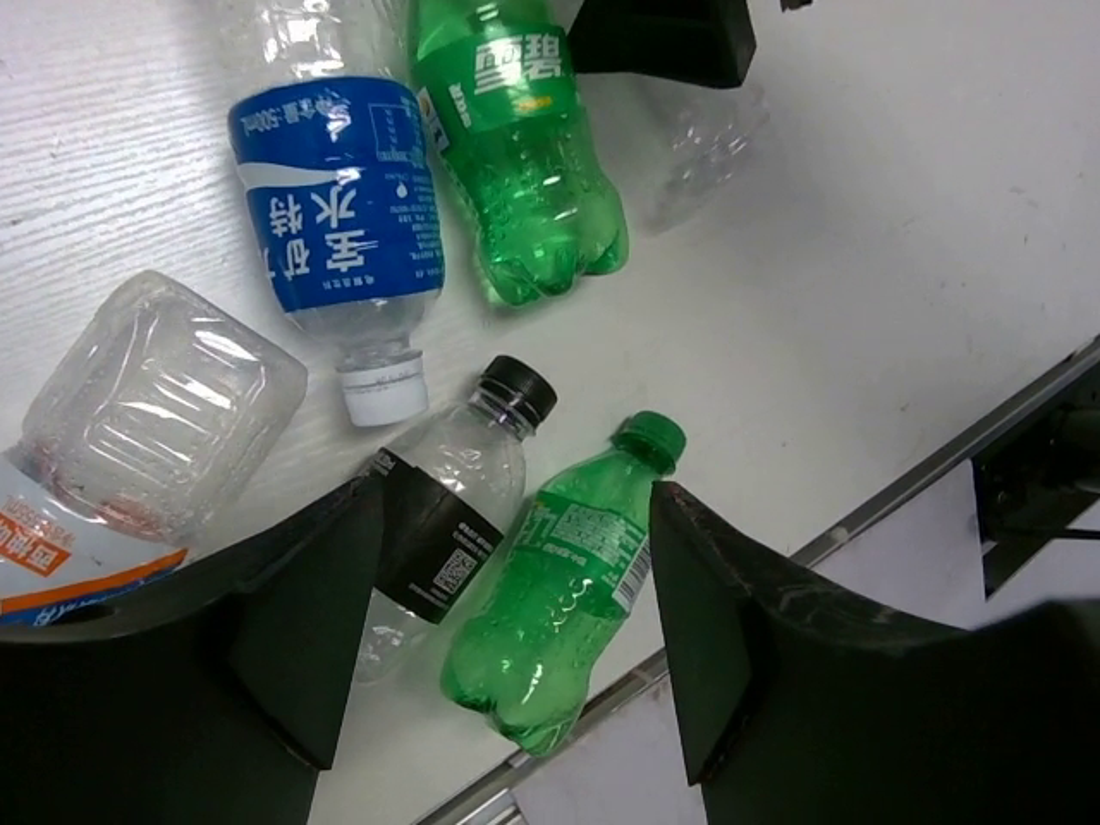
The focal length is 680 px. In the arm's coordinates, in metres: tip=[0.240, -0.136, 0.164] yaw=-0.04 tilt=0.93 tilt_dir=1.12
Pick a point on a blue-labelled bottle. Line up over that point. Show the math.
Blue-labelled bottle: pixel (327, 133)
Going straight down, the gripper lands at: (375, 446)
Gap right in the picture ≈ -0.023 m
Gap up in the picture ≈ 0.102 m
Picture right, in the arm's axes = (cos(yaw), sin(yaw)) = (cos(-0.04), sin(-0.04)) = (0.999, -0.040)
Picture up, in the arm's axes = (-sin(yaw), cos(yaw)) = (0.040, 0.999)
Move = gap right × picture right + gap up × picture up = -0.023 × (0.999, -0.040) + 0.102 × (0.040, 0.999) = (-0.019, 0.103) m
New position = tip + move = (0.240, -0.136) + (-0.019, 0.103) = (0.221, -0.033) m
Distance to move = √((-0.019)² + 0.103²) = 0.105 m
Lined up before the move (within 0.02 m)? 0.105 ≥ 0.02, so no
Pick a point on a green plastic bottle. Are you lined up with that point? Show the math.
Green plastic bottle: pixel (521, 660)
Going straight down, the gripper lands at: (375, 446)
Gap right in the picture ≈ 0.050 m
Gap up in the picture ≈ -0.085 m
Picture right, in the arm's axes = (cos(yaw), sin(yaw)) = (cos(-0.04), sin(-0.04)) = (0.999, -0.040)
Picture up, in the arm's axes = (-sin(yaw), cos(yaw)) = (0.040, 0.999)
Move = gap right × picture right + gap up × picture up = 0.050 × (0.999, -0.040) + (-0.085) × (0.040, 0.999) = (0.047, -0.087) m
New position = tip + move = (0.240, -0.136) + (0.047, -0.087) = (0.287, -0.223) m
Distance to move = √(0.047² + (-0.087)²) = 0.099 m
Lined up (within 0.02 m)? 0.099 ≥ 0.02, so no
